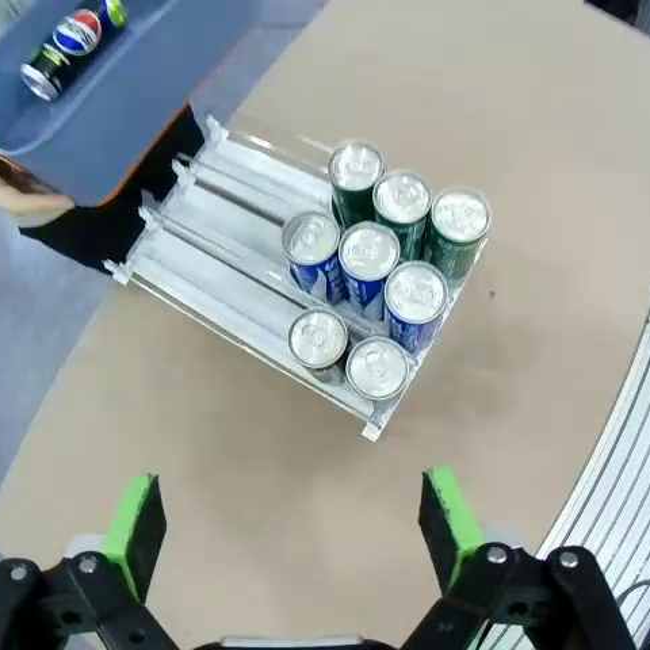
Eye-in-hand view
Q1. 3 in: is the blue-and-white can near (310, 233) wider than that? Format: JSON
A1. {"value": false}

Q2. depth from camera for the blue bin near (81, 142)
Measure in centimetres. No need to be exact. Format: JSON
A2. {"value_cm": 30}

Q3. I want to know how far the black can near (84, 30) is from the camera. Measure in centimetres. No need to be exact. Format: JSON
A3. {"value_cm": 37}

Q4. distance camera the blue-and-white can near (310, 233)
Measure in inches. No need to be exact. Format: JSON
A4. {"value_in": 16}

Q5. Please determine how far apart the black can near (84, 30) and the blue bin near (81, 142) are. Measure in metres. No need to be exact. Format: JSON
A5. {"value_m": 0.18}

